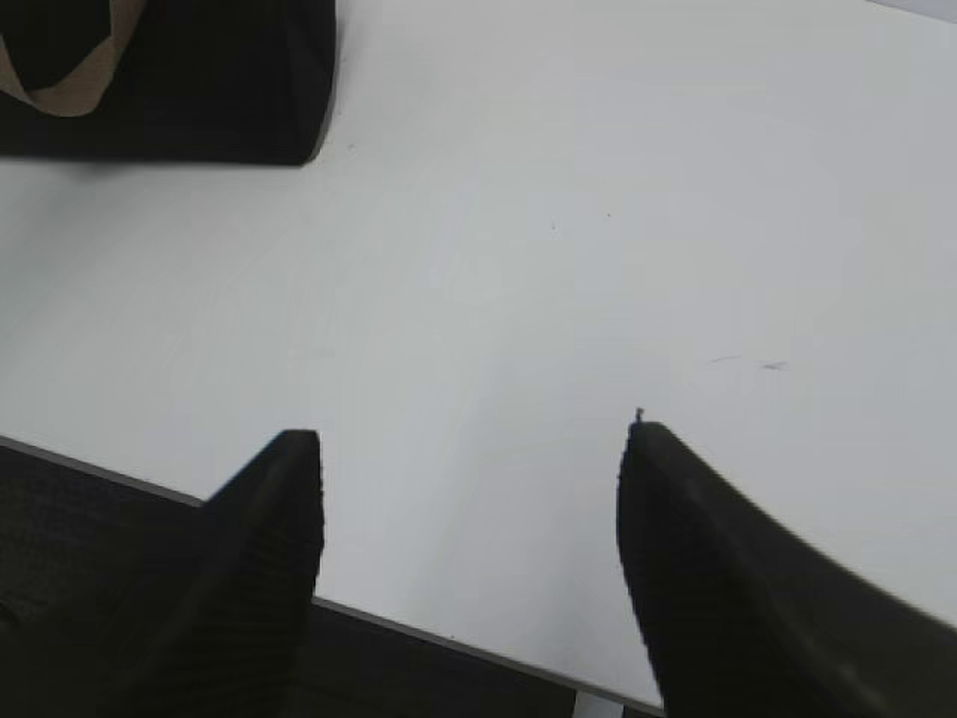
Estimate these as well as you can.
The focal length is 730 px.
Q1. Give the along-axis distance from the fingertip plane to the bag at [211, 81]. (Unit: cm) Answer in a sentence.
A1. The fingertips would draw even with the bag at [211, 81] after a forward move of 32.7 cm.

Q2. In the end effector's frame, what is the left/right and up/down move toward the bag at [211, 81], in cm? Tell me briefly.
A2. You'd move 13.7 cm left and 3.1 cm up.

